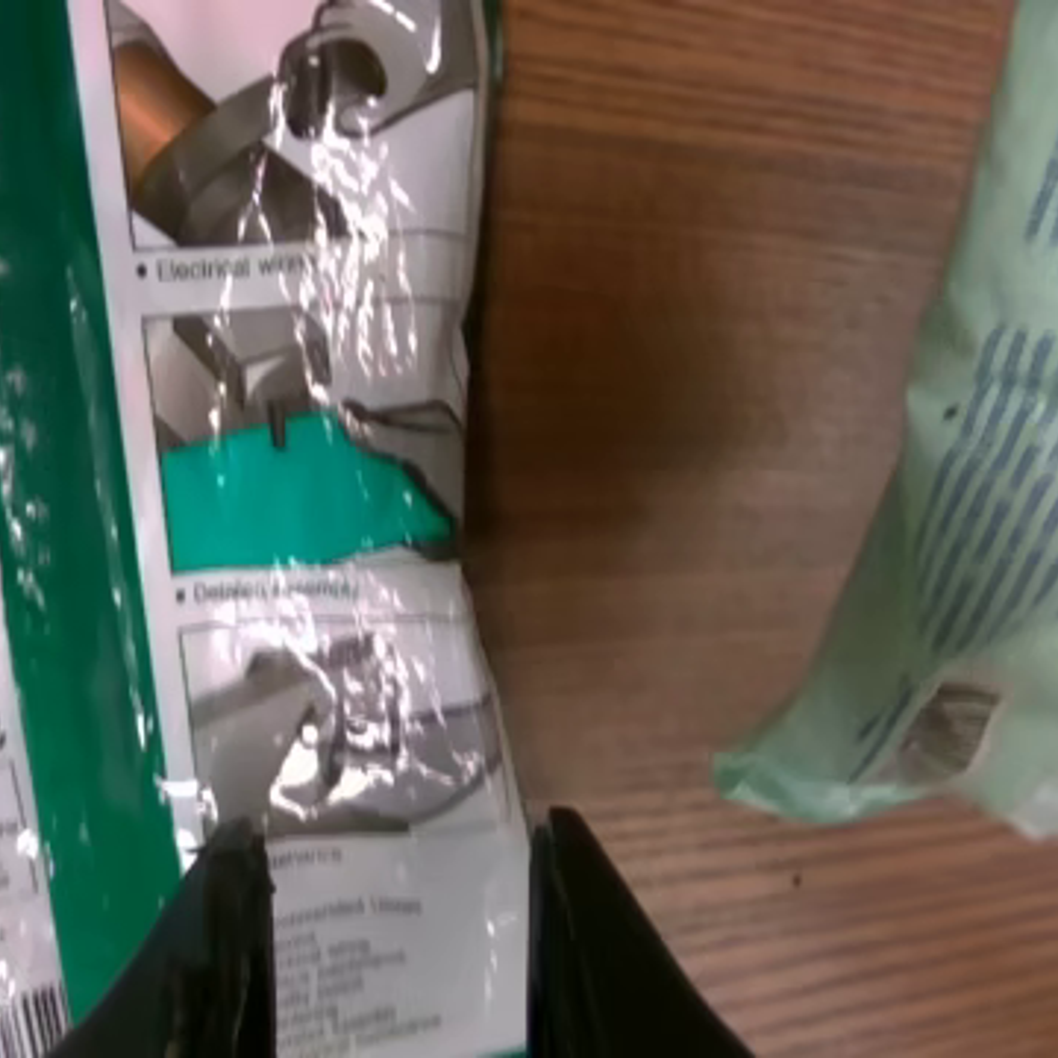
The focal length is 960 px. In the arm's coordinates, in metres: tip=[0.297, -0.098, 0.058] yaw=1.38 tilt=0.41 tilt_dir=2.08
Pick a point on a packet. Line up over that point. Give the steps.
Packet: at (207, 160)
Where the gripper would land: (307, 679)
Gap right in the picture ≈ -0.013 m
Gap up in the picture ≈ 0.076 m
Picture right, in the arm's axes = (cos(yaw), sin(yaw)) = (cos(1.38), sin(1.38)) = (0.190, 0.982)
Picture up, in the arm's axes = (-sin(yaw), cos(yaw)) = (-0.982, 0.190)
Move = gap right * picture right + gap up * picture up = -0.013 * (0.190, 0.982) + 0.076 * (-0.982, 0.190) = (-0.077, 0.002) m
New position = tip + move = (0.297, -0.098) + (-0.077, 0.002) = (0.220, -0.096) m
Distance to move = sqrt((-0.077)^2 + 0.002^2) = 0.077 m
Already lined up (within 0.02 m)? 0.077 >= 0.02, so no
